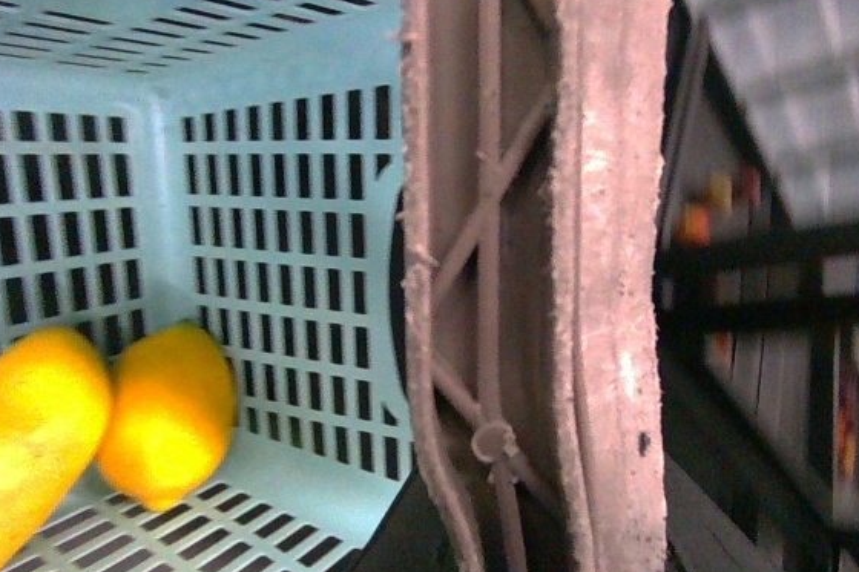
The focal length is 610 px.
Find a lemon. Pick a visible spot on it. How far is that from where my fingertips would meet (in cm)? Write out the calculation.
Where the fingertips would meet: pixel (530, 410), depth ~ 10.2 cm
Lemon: pixel (167, 434), depth ~ 29.5 cm
Ahead = object depth - fingertip depth = 29.5 - 10.2 = 19.3 cm
Right of the fingertips ~ -15.8 cm
Down from the fingertips ~ 5.3 cm
Distance = sqrt(ahead**2 + right**2 + down**2) = sqrt(19.3**2 + (-15.8)**2 + 5.3**2) = 25.5 cm
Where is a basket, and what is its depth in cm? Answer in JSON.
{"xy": [195, 146], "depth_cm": 32.4}
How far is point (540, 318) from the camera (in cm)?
7.2
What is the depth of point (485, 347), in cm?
7.0
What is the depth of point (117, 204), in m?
0.317
